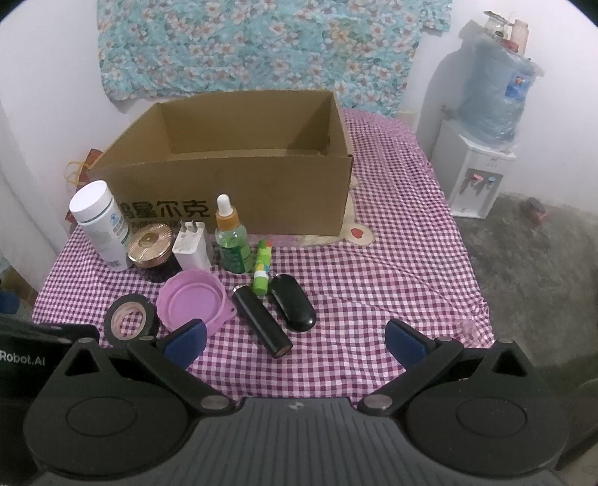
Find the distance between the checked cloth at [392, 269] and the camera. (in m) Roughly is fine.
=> 0.30 m.
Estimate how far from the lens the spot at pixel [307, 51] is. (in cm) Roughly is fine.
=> 78 cm.
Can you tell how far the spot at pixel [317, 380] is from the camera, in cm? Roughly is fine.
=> 20 cm.
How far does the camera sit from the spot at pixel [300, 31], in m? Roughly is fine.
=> 0.73 m.
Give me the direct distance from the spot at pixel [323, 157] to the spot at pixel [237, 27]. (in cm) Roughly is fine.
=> 86 cm.
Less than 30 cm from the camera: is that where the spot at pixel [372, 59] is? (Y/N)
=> N.
